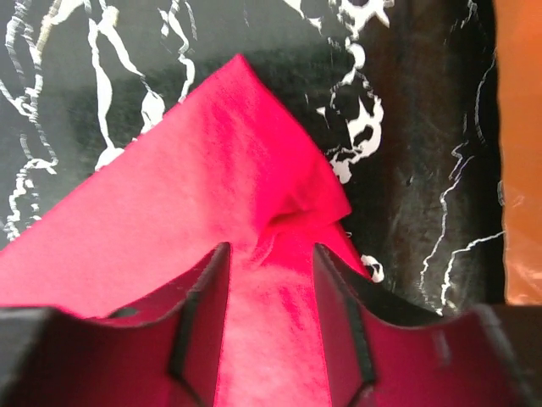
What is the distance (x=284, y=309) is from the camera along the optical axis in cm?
18.4

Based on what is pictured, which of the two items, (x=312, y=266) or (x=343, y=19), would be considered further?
(x=312, y=266)

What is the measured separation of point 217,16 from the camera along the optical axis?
0.152 meters

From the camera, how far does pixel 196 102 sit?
160 mm

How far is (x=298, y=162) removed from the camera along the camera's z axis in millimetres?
160

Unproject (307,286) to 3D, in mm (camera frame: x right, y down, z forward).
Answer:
(18, 42, 178)

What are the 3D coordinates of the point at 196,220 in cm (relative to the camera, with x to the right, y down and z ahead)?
(-4.1, 0.7, 17.6)

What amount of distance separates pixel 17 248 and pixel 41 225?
2.3 cm

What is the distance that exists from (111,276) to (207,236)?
6.7 centimetres

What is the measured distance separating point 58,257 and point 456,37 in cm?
23.7

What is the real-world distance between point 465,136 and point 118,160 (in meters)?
0.173

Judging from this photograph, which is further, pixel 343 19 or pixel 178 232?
pixel 178 232

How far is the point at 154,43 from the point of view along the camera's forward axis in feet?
0.521

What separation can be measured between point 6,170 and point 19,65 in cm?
5.9

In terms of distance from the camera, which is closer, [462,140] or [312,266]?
[462,140]

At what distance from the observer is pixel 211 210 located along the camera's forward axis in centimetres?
17.4

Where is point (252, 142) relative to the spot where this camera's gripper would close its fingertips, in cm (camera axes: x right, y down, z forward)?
(-0.9, -5.0, 1.1)

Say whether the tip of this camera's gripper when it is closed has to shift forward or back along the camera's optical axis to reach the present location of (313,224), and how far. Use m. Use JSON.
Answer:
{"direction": "forward", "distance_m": 0.019}

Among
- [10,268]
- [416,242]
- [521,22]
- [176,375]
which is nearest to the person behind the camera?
[176,375]

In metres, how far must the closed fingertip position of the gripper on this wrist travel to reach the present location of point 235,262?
0.037

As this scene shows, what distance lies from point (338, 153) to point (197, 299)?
4.05 inches

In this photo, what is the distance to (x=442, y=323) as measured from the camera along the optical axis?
0.135ft

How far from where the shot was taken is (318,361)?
19.0 cm

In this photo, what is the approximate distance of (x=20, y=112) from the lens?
178 mm

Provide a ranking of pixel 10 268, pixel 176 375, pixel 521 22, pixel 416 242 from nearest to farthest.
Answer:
pixel 176 375 → pixel 521 22 → pixel 416 242 → pixel 10 268

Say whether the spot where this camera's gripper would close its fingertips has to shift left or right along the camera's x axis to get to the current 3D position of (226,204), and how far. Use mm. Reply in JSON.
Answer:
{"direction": "left", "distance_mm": 23}

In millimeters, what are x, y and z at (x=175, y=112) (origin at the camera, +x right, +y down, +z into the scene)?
(-49, -47, 164)
